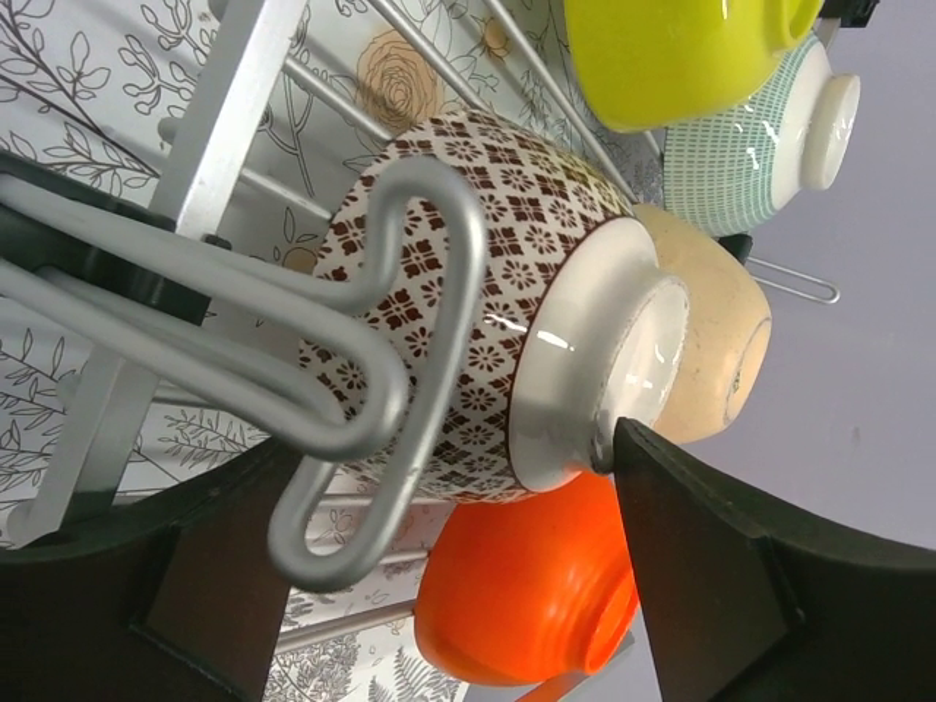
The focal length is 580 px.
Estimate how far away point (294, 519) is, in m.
0.065
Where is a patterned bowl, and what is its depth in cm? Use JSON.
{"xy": [579, 328], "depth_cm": 11.3}
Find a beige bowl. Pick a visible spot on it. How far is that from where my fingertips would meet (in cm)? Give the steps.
Where the fingertips would meet: at (463, 431), depth ≈ 14.9 cm
Beige bowl: at (729, 310), depth ≈ 22.1 cm
Ahead = object depth - fingertip depth = 22.1 - 14.9 = 7.2 cm
Right of the fingertips ≈ 10.2 cm
Down from the fingertips ≈ -3.7 cm
Distance = sqrt(ahead^2 + right^2 + down^2) = sqrt(7.2^2 + 10.2^2 + (-3.7)^2) = 13.0 cm
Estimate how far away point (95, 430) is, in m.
0.081
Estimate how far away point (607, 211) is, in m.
0.120
